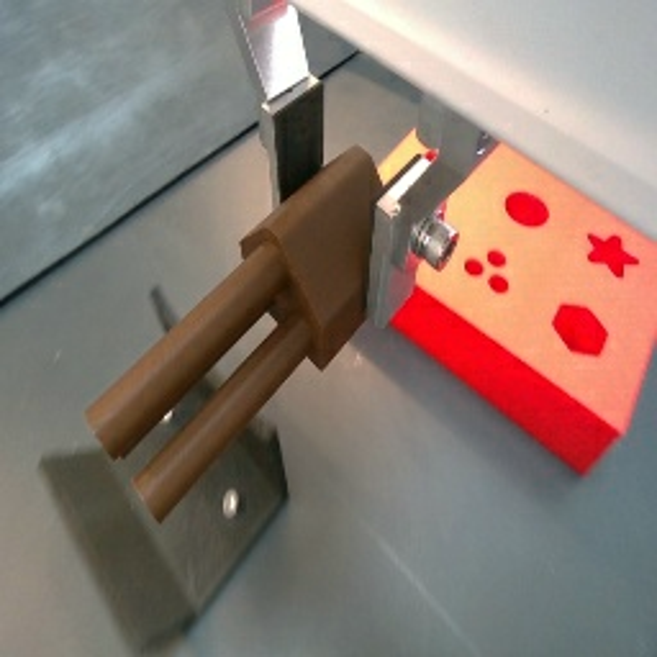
By my estimate, pixel (114, 70) is 413 millimeters from the camera.
The distance between the lens and pixel (73, 345) is 341 millimeters.
The distance separating pixel (175, 180) and pixel (417, 509) is roughly 356 millimeters.
Pixel (211, 221) appears at a camera distance of 411 millimeters.
Measured from the camera, pixel (255, 291) is 120 millimeters away.
